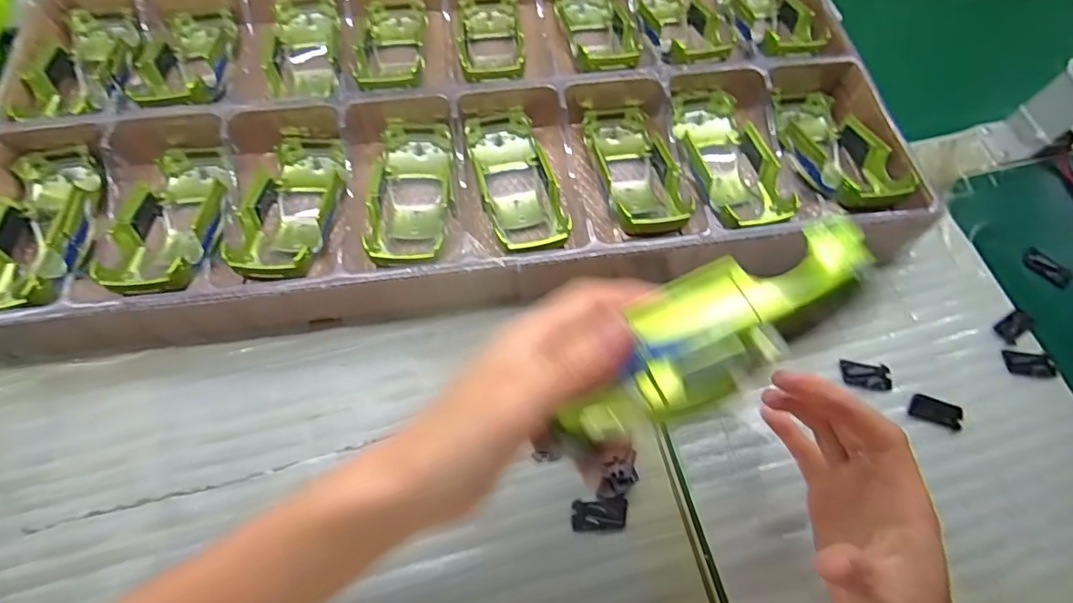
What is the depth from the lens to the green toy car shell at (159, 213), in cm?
35.4
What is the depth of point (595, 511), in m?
0.308
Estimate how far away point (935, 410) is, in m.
0.339
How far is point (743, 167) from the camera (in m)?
0.367
